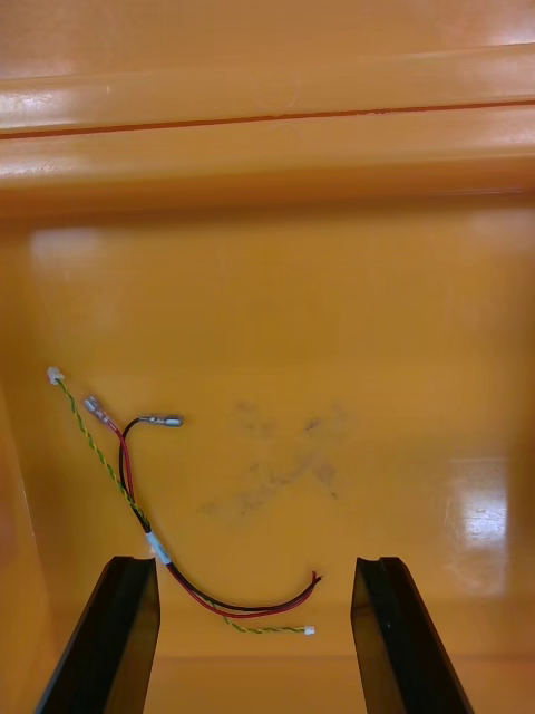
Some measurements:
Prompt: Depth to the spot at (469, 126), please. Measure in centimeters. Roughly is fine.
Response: I'd estimate 13 centimeters.

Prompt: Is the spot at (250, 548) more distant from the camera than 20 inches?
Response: no

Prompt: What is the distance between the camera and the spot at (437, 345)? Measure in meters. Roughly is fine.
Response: Roughly 0.21 meters from the viewpoint.

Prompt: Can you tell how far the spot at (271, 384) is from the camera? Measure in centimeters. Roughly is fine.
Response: 22 centimeters, roughly.

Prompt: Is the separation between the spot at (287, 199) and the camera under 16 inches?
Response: yes

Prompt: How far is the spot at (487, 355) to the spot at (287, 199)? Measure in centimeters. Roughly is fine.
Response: It's about 12 centimeters.

